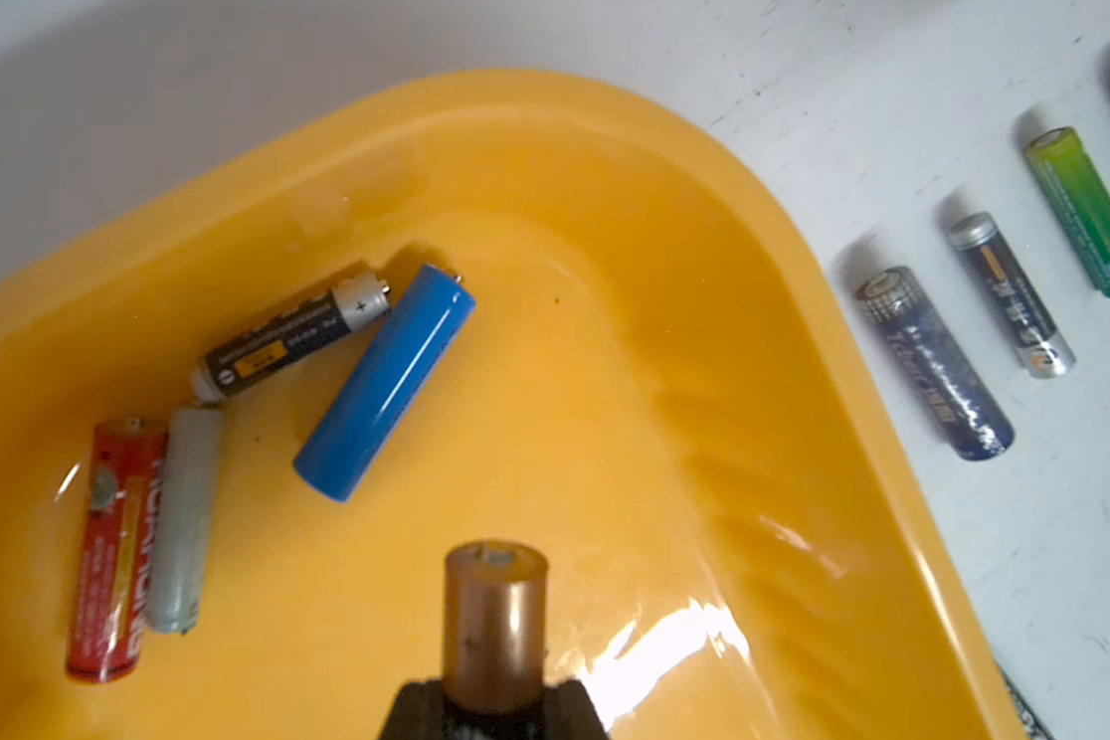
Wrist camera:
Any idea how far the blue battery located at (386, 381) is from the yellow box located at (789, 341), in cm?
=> 7.6 cm
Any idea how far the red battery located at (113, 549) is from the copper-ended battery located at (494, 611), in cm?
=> 9.2 cm
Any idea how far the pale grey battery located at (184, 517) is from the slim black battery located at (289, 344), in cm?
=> 4.0 cm
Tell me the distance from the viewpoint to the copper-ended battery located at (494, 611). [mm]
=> 80 mm
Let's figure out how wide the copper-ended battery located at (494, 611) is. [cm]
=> 1.3 cm
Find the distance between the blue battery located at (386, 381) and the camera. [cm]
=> 13.7 cm
